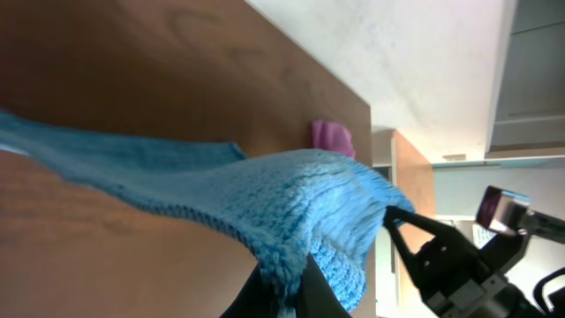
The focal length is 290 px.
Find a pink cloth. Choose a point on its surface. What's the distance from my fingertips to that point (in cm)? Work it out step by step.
Where the fingertips would meet: pixel (281, 261), depth ≈ 9.5 cm
Pink cloth: pixel (330, 133), depth ≈ 62.9 cm
Forward = object depth - fingertip depth = 62.9 - 9.5 = 53.4 cm
Right of the fingertips ≈ 10.2 cm
Down from the fingertips ≈ -9.0 cm
Total distance = √(forward² + right² + down²) = √(53.4² + 10.2² + (-9.0)²) = 55.1 cm
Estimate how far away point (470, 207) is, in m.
2.157
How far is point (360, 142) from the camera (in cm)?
90.2
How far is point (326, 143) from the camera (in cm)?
62.2
